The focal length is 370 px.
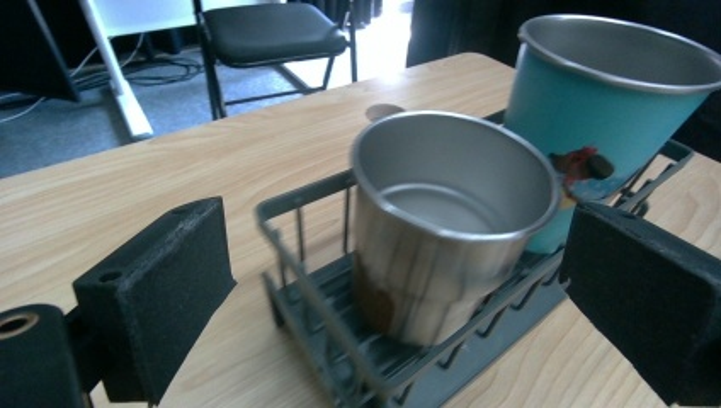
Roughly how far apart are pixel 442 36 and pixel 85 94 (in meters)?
1.506

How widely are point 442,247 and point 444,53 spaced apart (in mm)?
1461

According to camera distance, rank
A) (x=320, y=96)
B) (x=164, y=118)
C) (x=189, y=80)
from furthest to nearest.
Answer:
(x=189, y=80)
(x=164, y=118)
(x=320, y=96)

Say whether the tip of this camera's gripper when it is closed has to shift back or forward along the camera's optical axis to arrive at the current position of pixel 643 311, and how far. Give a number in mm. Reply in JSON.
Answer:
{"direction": "back", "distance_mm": 43}

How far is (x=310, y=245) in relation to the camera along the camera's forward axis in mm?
276

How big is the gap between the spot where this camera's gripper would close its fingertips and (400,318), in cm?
6.2

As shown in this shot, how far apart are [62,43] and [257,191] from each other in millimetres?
1741

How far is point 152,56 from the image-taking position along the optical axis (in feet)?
5.775

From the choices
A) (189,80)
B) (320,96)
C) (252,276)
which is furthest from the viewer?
(189,80)

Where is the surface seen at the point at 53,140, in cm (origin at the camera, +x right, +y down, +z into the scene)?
(-111.8, -23.4, 133.2)

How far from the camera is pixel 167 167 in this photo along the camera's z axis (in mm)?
328

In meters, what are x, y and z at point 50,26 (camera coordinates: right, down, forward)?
(-1.213, -0.696, 1.433)

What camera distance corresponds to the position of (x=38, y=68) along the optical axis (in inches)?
48.52

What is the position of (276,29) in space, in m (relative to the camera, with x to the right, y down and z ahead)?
(-0.239, -0.495, 1.041)

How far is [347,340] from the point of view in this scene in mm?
117

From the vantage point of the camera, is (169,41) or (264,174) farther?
(169,41)

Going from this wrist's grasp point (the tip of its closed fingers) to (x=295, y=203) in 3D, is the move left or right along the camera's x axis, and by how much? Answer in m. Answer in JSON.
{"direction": "left", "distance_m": 0.039}

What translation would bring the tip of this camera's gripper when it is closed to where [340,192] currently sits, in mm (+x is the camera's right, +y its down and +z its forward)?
(-27, -17, 206)

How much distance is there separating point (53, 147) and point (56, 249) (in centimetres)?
138.4

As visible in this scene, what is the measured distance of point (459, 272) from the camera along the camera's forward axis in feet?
0.411

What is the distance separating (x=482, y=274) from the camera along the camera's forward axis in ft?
0.419

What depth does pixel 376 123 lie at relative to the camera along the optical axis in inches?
6.02

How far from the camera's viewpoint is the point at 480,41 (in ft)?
4.628

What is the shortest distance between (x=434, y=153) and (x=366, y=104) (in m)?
0.279

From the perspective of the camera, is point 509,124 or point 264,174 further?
point 264,174

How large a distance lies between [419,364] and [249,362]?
0.131m

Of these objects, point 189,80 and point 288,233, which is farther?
point 189,80
